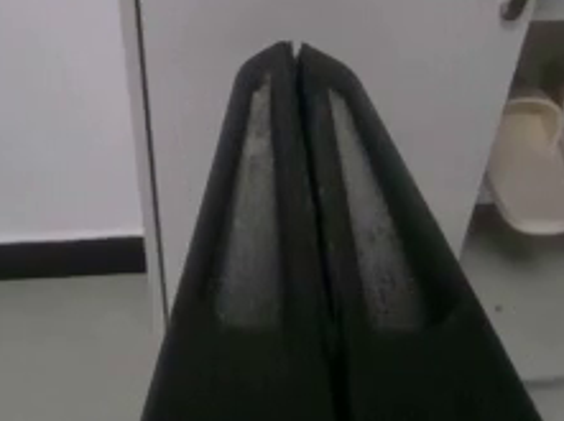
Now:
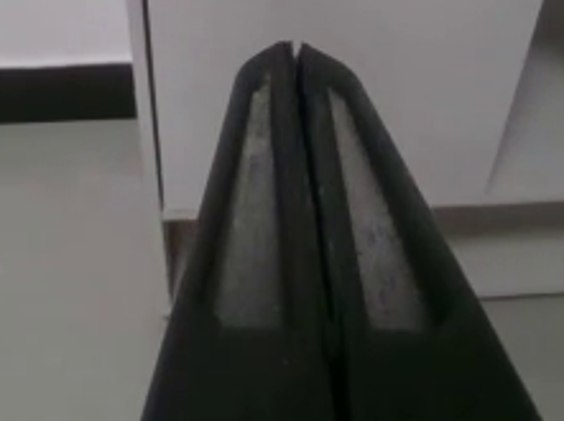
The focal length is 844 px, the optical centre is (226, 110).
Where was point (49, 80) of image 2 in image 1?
[77, 248]
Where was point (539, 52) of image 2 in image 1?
[471, 242]
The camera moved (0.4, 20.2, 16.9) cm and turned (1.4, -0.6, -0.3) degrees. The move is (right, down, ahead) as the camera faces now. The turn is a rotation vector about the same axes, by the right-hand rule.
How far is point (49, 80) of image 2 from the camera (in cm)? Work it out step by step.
Match in image 1: (77, 248)
Lens distortion: small
With the camera's turn undone = (77, 248) rotated by (-1.4, 0.6, 0.3) degrees = (85, 268)
Disparity in y = 268 - 80 = 188 px
Pixels from centre = 268 - 110 = 158 px
Depth = (focal length * move down - pixels from centre * move ahead) / disparity = (844 * 20.2 - 158 * 16.9) / 188 = (17048.8 - 2670.2) / 188 = 14378.6 / 188 = 76.5 cm
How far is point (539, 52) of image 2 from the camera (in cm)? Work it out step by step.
Match in image 1: (471, 242)
Lens distortion: small
With the camera's turn undone = (471, 242) rotated by (-1.4, 0.6, 0.3) degrees = (481, 265)
Disparity in y = 265 - 52 = 213 px
Pixels from centre = 265 - 110 = 155 px
Depth = (focal length * move down - pixels from centre * move ahead) / disparity = (844 * 20.2 - 155 * 16.9) / 213 = (17048.8 - 2619.5) / 213 = 14429.3 / 213 = 67.7 cm
